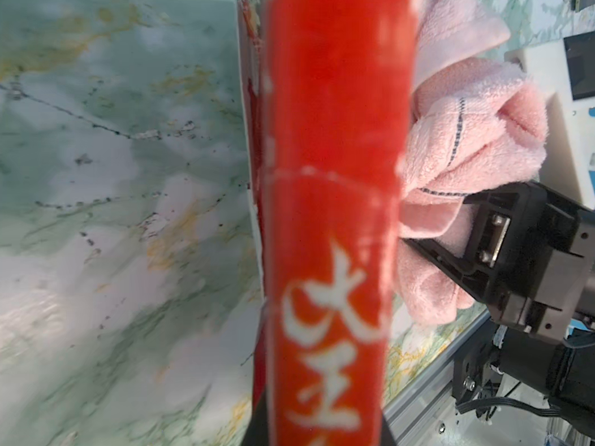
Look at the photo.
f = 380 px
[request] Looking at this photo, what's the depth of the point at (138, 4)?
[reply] Around 13.1 cm
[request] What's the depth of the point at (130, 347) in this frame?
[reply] Around 16.6 cm
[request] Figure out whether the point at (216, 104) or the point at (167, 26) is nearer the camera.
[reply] The point at (167, 26)
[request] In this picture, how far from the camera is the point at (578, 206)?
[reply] Around 18.0 cm
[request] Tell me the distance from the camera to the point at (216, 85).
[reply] Around 15.8 cm
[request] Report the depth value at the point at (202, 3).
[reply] Around 14.5 cm
